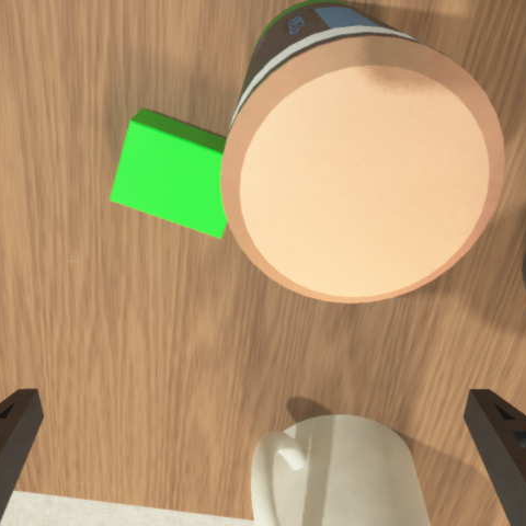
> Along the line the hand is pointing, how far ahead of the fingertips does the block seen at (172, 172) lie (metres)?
0.114m
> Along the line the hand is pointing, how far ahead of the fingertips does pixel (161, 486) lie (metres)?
0.139m
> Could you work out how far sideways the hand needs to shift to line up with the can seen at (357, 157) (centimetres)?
1.8cm to the right
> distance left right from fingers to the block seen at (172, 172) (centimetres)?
3.1cm to the left
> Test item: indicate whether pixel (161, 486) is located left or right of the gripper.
Left
